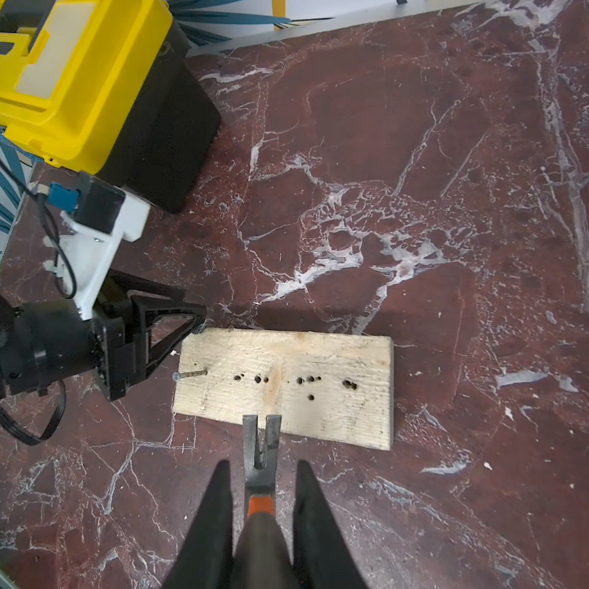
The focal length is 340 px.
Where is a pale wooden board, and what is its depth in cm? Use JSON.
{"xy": [347, 415], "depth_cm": 26.5}
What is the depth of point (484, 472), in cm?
25.3
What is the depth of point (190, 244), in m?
0.423
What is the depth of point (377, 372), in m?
0.263
